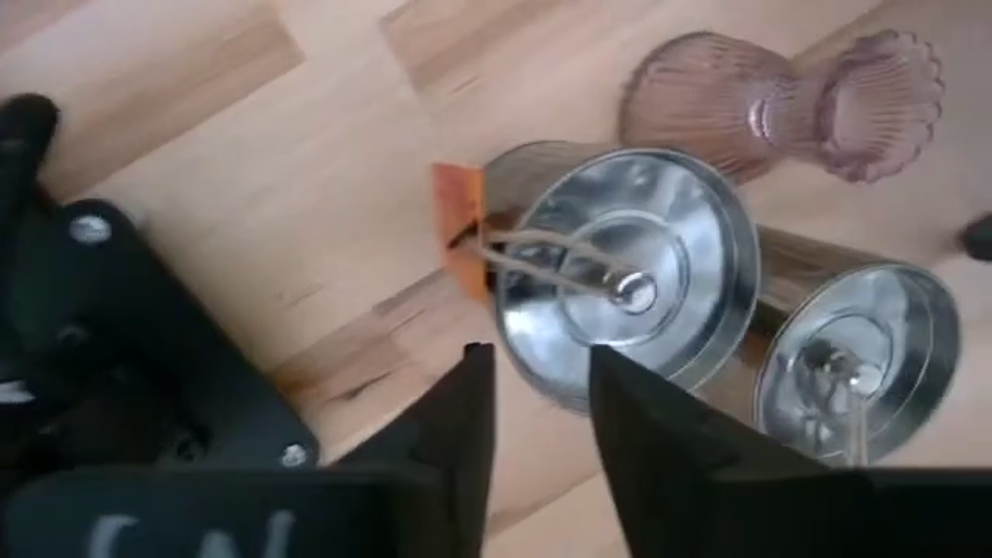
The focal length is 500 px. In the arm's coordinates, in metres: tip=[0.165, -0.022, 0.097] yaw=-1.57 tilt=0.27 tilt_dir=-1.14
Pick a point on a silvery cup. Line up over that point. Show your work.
Silvery cup: pixel (620, 287)
Going straight down, the gripper lands at: (510, 328)
Offset right in the image ≈ 0.028 m
Offset up in the image ≈ 0.011 m
Image right, in the arm's axes = (cos(yaw), sin(yaw)) = (cos(-1.57), sin(-1.57)) = (0.001, -1.000)
Image up, in the arm's axes = (-sin(yaw), cos(yaw)) = (1.000, 0.001)
Move = offset right × image right + offset up × image up = 0.028 × (0.001, -1.000) + 0.011 × (1.000, 0.001) = (0.011, -0.028) m
Goal = tip + move = (0.165, -0.022) + (0.011, -0.028) = (0.176, -0.050) m
Length of the move = √(0.011² + (-0.028)²) = 0.030 m
Lined up before moving (within 0.02 m)? 0.030 ≥ 0.02, so no
